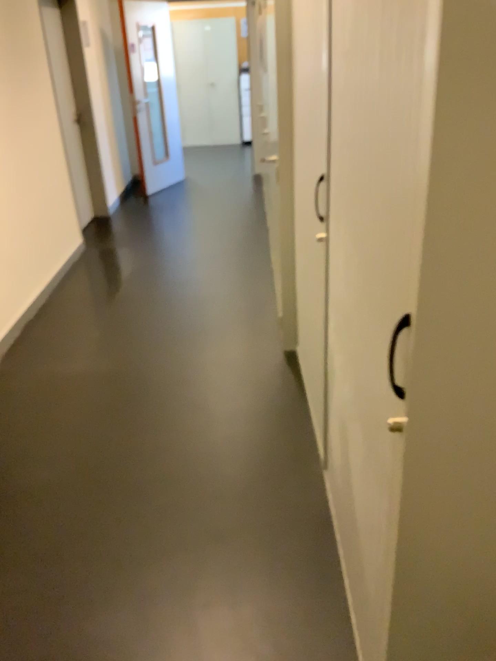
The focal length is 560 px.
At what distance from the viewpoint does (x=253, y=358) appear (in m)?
3.04

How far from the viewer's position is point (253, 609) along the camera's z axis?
169 cm

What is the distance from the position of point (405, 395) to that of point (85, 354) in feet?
8.56

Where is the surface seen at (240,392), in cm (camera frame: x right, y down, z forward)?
(-3, 34, 276)

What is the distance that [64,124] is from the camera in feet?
14.7

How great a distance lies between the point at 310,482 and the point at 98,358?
1.50 metres

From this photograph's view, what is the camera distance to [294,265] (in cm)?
286

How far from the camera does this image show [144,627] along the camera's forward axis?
165cm

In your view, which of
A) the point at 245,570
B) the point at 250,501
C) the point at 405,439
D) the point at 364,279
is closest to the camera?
the point at 405,439

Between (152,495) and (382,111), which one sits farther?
(152,495)

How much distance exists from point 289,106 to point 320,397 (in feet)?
3.69

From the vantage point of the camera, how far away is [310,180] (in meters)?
2.36

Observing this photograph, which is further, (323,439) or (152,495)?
(152,495)

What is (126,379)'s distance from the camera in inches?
115

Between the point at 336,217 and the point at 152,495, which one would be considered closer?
the point at 336,217

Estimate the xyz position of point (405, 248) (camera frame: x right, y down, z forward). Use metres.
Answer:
(0.24, -0.12, 0.85)

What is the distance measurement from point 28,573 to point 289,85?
195 centimetres

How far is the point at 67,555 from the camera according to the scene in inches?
75.3

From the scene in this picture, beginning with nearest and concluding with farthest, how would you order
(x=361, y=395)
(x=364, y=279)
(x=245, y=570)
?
(x=364, y=279), (x=361, y=395), (x=245, y=570)

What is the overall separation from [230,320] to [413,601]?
2521 millimetres

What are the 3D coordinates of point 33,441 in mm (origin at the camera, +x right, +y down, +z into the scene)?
(-949, 526, 2490)

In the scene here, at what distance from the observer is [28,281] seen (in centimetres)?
367

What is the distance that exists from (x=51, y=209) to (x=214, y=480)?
276 cm
